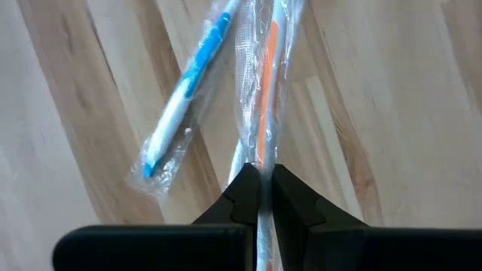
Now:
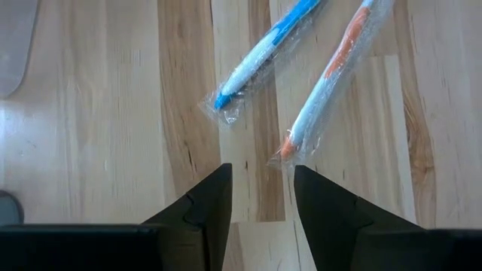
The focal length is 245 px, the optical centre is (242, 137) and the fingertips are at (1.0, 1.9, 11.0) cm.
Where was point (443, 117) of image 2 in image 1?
[373, 130]
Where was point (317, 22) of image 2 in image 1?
[229, 59]
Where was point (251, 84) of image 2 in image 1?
[177, 143]
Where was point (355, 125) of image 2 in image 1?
[294, 160]
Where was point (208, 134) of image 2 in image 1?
[146, 206]
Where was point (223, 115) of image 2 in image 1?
[156, 182]
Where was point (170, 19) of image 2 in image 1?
[65, 90]
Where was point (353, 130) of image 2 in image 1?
[293, 166]
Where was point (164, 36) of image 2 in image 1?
[64, 110]
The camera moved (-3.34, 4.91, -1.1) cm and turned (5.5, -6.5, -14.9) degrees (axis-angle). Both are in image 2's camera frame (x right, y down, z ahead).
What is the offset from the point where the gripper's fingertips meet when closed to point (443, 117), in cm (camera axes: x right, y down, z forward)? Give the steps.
In image 1: (373, 130)
Lens distortion: small
Without the rotation = (373, 130) rotated by (-5.5, 6.5, 14.9) degrees = (406, 194)
Disparity in y = 194 - 117 = 77 px
Pixels from centre = 194 - 137 = 57 px
Depth = (focal length * move down - pixels from centre * move ahead) / disparity = (245 * 4.91 - 57 * (-1.1)) / 77 = (1202.95 - (-62.7)) / 77 = 1265.65 / 77 = 16.4 cm
Right of the camera: about 13.7 cm
Down from the camera: about -1.4 cm
Offset = (right, down, depth) - fingertips = (13.7, -1.4, 16.4) - (1.0, 1.9, 11.0) = (12.7, -3.3, 5.4) cm
Is that point where the fingertips would close? no
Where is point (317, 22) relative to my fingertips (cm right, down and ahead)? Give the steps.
In image 1: (229, 59)
Lens distortion: small
Without the rotation = (229, 59) rotated by (-5.5, 6.5, 14.9) degrees = (274, 87)
Disparity in y = 87 - 22 = 65 px
Pixels from centre = 87 - 137 = -50 px
Depth = (focal length * move down - pixels from centre * move ahead) / disparity = (245 * 4.91 - (-50) * (-1.1)) / 65 = (1202.95 - 55) / 65 = 1147.95 / 65 = 17.7 cm
Right of the camera: about 5.5 cm
Down from the camera: about -8.5 cm
Offset = (right, down, depth) - fingertips = (5.5, -8.5, 17.7) - (1.0, 1.9, 11.0) = (4.5, -10.4, 6.7) cm
Is that point where the fingertips would close? no
